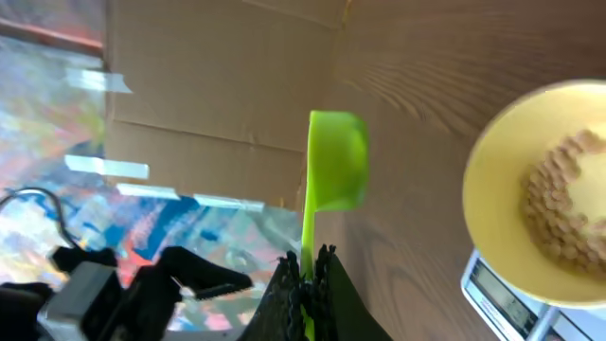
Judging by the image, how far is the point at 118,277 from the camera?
0.225 m

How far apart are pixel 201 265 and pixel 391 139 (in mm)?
357

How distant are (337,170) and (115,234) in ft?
3.726

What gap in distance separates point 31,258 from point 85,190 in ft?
1.070

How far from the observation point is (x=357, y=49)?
28.40 inches

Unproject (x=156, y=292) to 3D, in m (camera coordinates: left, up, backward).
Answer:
(0.124, -0.107, -0.264)

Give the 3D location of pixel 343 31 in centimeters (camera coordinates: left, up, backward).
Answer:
(-12.0, 38.1, -85.2)

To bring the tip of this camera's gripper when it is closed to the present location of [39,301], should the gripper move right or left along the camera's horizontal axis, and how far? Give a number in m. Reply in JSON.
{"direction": "left", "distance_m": 0.212}

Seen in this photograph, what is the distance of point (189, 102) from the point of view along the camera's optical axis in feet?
2.911

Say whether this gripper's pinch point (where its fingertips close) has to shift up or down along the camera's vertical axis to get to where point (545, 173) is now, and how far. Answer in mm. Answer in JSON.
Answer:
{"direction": "up", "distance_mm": 31}

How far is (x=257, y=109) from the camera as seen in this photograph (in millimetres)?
924

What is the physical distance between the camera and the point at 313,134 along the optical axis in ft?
0.365

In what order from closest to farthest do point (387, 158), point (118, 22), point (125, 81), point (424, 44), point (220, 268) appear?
1. point (220, 268)
2. point (424, 44)
3. point (387, 158)
4. point (118, 22)
5. point (125, 81)

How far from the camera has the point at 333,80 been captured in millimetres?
865

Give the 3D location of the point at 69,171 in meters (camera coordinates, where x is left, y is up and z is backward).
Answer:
(0.695, -0.009, -0.918)

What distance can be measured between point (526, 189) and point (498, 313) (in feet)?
0.368

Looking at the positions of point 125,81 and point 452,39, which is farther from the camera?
point 125,81

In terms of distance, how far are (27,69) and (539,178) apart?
1.097 metres

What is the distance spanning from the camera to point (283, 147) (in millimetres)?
988

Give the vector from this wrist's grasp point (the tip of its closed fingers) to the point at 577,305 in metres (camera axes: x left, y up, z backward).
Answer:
(-0.132, -0.030, -0.051)

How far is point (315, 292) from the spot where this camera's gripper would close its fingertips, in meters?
0.021

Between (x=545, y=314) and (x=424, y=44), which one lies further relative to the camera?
(x=424, y=44)

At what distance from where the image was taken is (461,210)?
1.105 ft

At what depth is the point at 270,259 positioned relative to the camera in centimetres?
117.3

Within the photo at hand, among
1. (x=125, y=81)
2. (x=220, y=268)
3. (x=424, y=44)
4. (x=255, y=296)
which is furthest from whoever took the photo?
(x=255, y=296)

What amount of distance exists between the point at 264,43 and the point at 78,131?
0.594 metres

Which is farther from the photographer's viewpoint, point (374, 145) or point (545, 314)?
point (374, 145)
